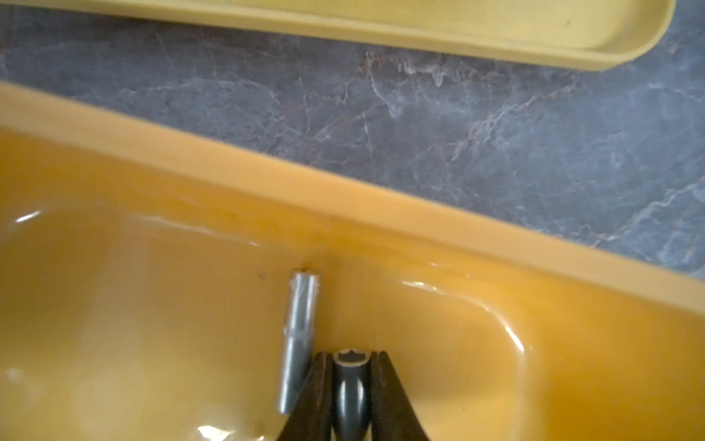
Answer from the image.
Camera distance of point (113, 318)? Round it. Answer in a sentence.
The camera is separated from point (113, 318) by 9 cm.
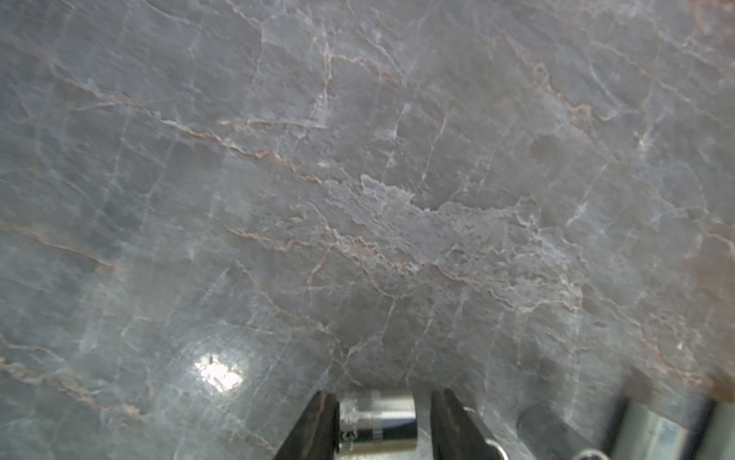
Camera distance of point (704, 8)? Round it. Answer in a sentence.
The camera is separated from point (704, 8) by 12 cm.
